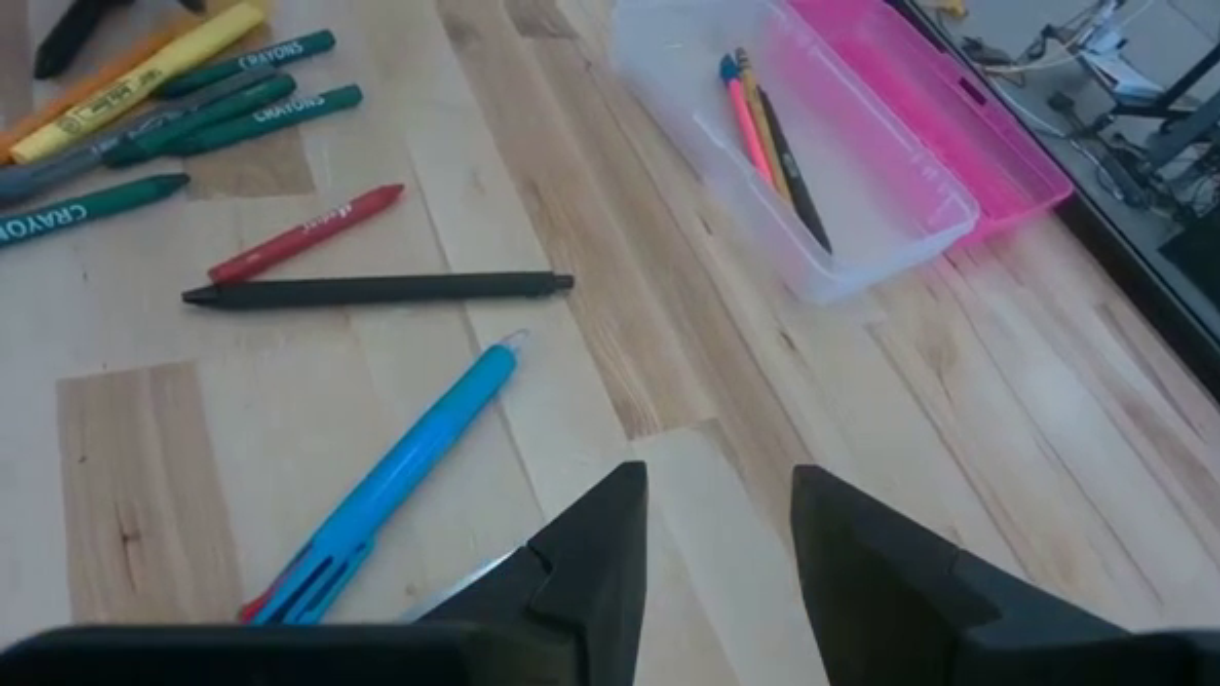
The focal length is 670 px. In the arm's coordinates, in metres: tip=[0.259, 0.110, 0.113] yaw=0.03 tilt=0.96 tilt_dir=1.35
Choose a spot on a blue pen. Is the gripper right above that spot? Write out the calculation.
Blue pen: pixel (401, 483)
Spot straight below the gripper: (552, 635)
Error right in the picture ≈ -0.056 m
Error up in the picture ≈ 0.042 m
Picture right, in the arm's axes = (cos(yaw), sin(yaw)) = (cos(0.03), sin(0.03)) = (1.000, 0.030)
Picture up, in the arm's axes = (-sin(yaw), cos(yaw)) = (-0.030, 1.000)
Move = error right * picture right + error up * picture up = -0.056 * (1.000, 0.030) + 0.042 * (-0.030, 1.000) = (-0.057, 0.040) m
Goal = tip + move = (0.259, 0.110) + (-0.057, 0.040) = (0.202, 0.150) m
Distance to move = sqrt((-0.057)^2 + 0.040^2) = 0.070 m
Lined up (within 0.02 m)? 0.070 >= 0.02, so no
